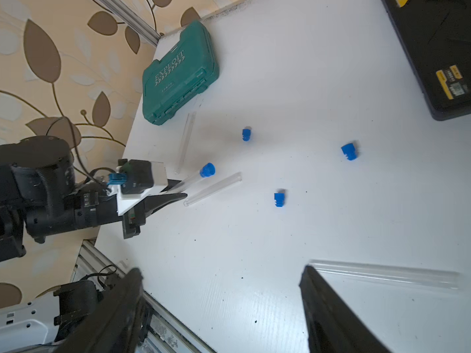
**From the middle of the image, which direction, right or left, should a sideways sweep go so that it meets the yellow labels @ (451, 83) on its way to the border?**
Right

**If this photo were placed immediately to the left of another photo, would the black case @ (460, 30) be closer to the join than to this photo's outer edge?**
Yes

